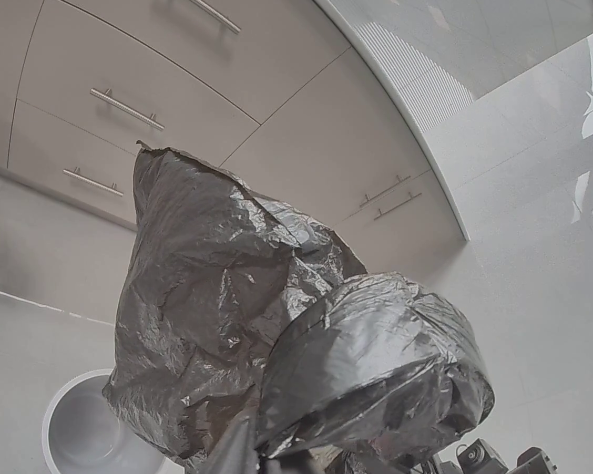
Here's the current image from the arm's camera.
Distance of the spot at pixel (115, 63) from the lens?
Measured from the camera, the spot at pixel (115, 63) is 14.4 inches away.
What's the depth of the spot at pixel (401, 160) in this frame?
The picture puts the spot at pixel (401, 160) at a depth of 25.0 inches.
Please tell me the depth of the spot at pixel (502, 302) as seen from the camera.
Seen from the camera, the spot at pixel (502, 302) lies at a depth of 29.7 inches.
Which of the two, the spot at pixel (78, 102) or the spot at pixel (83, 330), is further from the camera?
Of the pair the spot at pixel (78, 102) and the spot at pixel (83, 330), the one farther out is the spot at pixel (83, 330).
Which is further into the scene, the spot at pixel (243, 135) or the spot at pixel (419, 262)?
Comparing the spot at pixel (243, 135) with the spot at pixel (419, 262), the object at greater depth is the spot at pixel (419, 262).
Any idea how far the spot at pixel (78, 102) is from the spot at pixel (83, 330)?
Measured in 3D, the distance from the spot at pixel (78, 102) to the spot at pixel (83, 330) is 20.8 inches.
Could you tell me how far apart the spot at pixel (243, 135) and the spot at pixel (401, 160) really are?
Measured point to point, the spot at pixel (243, 135) and the spot at pixel (401, 160) are 14.4 inches apart.
